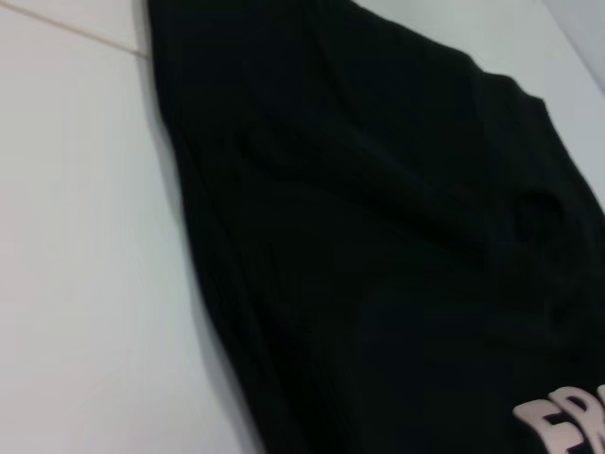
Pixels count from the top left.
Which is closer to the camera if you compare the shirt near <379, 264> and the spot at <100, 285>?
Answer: The spot at <100, 285>
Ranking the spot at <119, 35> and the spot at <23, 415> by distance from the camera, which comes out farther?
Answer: The spot at <119, 35>
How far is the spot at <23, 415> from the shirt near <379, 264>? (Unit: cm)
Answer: 19.6 cm
